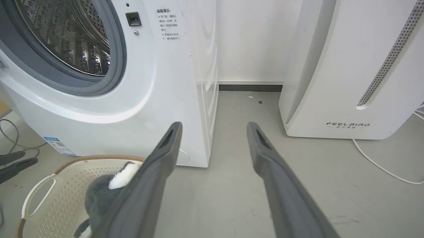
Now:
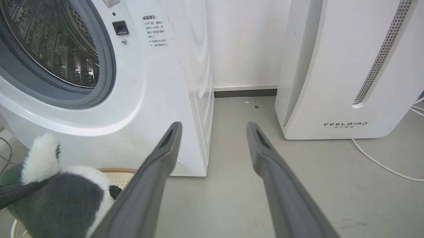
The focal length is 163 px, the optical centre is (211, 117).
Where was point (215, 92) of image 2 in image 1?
[220, 85]
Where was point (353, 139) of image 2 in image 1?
[354, 140]
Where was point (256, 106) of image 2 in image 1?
[260, 101]
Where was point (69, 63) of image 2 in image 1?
[76, 49]
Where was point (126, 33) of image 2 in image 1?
[139, 24]
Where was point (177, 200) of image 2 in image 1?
[179, 188]
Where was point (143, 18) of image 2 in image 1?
[157, 10]
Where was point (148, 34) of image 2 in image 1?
[161, 27]
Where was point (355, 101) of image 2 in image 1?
[359, 103]
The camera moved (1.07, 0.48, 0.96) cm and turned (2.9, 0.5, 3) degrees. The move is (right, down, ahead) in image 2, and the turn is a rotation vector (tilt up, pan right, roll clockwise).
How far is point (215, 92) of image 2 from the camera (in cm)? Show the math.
Match in image 1: (220, 85)
Lens distortion: small
With the camera's turn undone = (220, 85) rotated by (-2.9, -0.5, -3) degrees = (217, 93)
Shift in x = 217 - 215 = 2 px, too small to triangulate
Depth by eye ≈ 96.2 cm
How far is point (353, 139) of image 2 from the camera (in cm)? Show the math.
Match in image 1: (354, 140)
Lens distortion: too large to triangulate
Depth by eye ≈ 63.5 cm
